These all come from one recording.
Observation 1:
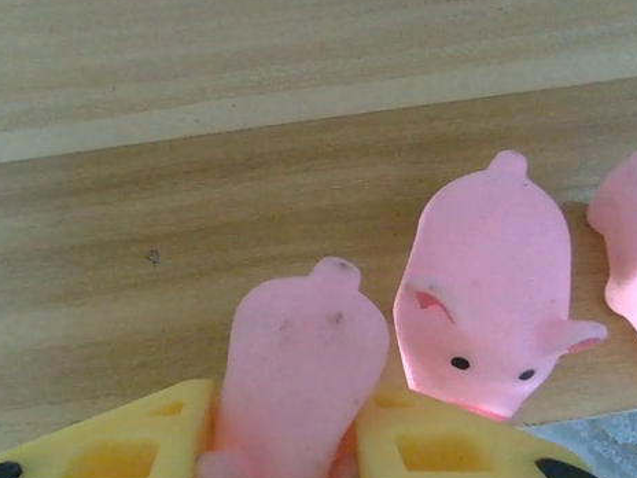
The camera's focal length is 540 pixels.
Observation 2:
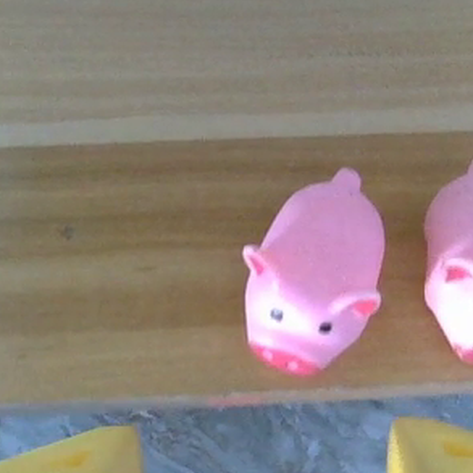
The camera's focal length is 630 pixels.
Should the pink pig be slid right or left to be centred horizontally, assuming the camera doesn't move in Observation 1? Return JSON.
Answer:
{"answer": "left"}
